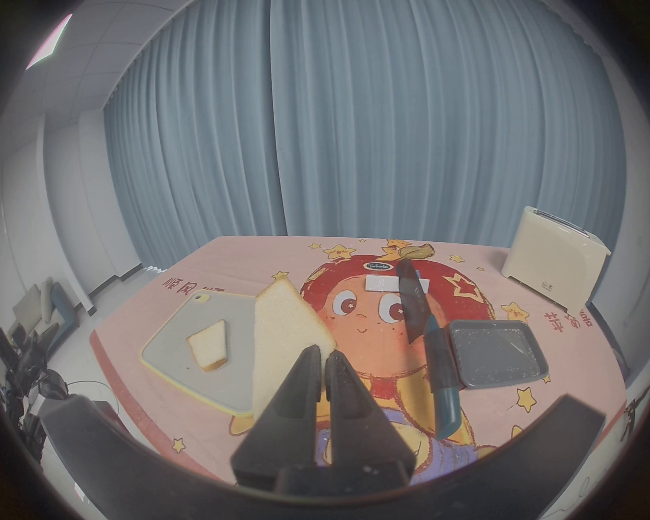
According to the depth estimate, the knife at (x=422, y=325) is 0.19 meters from the camera.
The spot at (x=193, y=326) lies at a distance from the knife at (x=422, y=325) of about 0.36 meters.
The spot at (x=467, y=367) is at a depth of 0.16 meters.
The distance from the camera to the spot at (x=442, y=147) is 0.69 meters.
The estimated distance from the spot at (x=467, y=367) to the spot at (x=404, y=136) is 0.96 meters.
